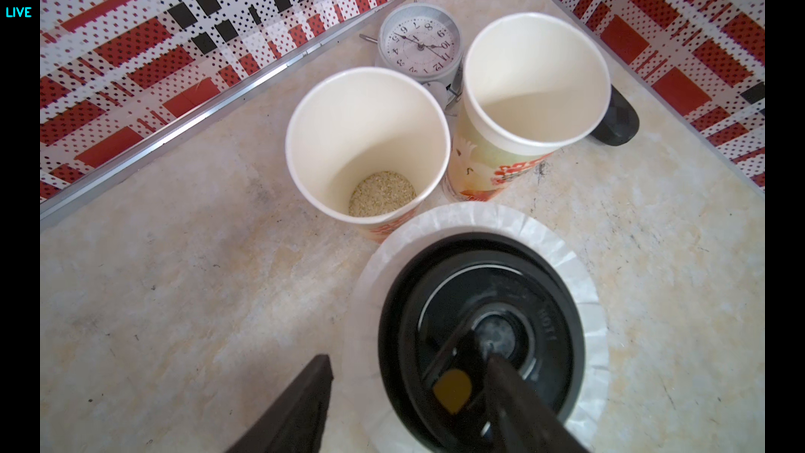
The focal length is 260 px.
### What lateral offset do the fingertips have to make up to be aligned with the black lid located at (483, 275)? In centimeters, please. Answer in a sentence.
The side-to-side move that centers the gripper on the black lid located at (483, 275) is 3.1 centimeters to the right.

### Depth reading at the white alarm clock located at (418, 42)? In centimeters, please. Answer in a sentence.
Measured from the camera, the white alarm clock located at (418, 42) is 31.1 centimeters away.

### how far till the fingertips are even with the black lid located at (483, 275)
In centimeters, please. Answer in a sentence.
The fingertips would draw even with the black lid located at (483, 275) after a forward move of 2.2 centimeters.

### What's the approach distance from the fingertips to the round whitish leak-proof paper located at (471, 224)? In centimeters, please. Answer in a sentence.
The approach depth from the fingertips to the round whitish leak-proof paper located at (471, 224) is about 4.8 centimeters.

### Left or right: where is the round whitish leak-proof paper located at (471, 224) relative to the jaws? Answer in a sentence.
Relative to my fingers, the round whitish leak-proof paper located at (471, 224) is on my right.

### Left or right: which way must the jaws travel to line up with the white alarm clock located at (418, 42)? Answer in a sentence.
In the photo, the white alarm clock located at (418, 42) is found to the right of the gripper.

